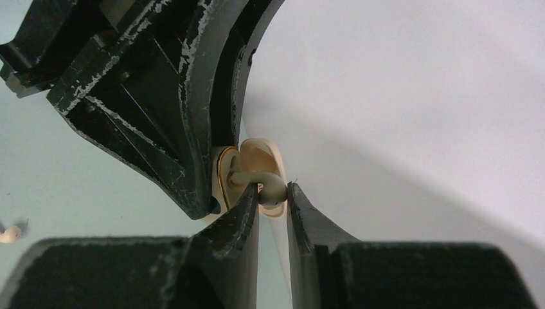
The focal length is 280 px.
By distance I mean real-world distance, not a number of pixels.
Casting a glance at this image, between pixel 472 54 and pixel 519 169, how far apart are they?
21.5cm

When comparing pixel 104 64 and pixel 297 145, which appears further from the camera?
pixel 297 145

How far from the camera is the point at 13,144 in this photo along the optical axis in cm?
31.4

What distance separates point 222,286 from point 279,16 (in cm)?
65.3

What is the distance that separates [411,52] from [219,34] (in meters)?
0.52

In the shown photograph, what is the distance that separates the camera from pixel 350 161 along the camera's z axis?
0.61 meters

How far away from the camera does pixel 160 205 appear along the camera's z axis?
18.17 inches

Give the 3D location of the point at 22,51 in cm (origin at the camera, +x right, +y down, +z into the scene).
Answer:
(-8.8, -3.6, 9.6)

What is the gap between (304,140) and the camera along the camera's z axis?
0.65 metres

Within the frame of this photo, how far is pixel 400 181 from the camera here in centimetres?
57.1

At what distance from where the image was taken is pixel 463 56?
0.47m

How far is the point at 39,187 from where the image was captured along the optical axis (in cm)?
32.8

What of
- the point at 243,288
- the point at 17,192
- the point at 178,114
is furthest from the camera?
the point at 17,192

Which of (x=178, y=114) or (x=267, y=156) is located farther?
(x=267, y=156)

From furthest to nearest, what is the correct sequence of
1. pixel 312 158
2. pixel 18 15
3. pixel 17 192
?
1. pixel 312 158
2. pixel 18 15
3. pixel 17 192

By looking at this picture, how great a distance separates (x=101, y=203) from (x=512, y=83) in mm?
663

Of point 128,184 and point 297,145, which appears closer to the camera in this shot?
point 128,184

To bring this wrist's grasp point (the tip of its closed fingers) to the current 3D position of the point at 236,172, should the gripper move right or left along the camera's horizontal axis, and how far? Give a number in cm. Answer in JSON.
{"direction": "left", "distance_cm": 2.0}

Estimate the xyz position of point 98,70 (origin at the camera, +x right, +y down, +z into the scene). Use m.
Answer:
(-0.062, -0.030, 0.097)

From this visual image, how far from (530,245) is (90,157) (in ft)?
2.44

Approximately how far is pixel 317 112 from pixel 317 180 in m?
0.16

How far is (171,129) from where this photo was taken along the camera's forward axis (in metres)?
0.12

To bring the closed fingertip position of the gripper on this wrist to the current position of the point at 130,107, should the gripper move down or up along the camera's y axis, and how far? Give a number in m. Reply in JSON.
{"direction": "up", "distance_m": 0.037}

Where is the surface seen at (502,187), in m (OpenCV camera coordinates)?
(0.410, 0.056, 0.492)

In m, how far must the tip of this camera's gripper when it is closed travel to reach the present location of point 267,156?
0.02

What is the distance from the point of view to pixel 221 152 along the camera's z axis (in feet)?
0.47

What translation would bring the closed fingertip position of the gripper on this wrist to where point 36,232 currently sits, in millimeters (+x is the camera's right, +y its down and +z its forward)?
(-277, 72, 169)
